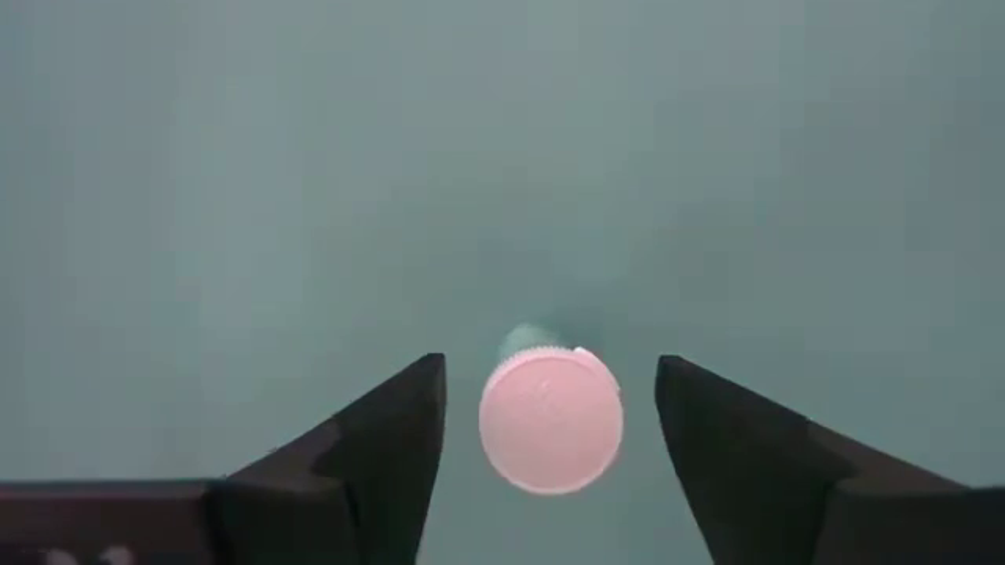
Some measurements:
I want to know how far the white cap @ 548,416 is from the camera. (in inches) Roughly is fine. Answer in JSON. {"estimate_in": 4}
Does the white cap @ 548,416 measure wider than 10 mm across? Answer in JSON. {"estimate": true}
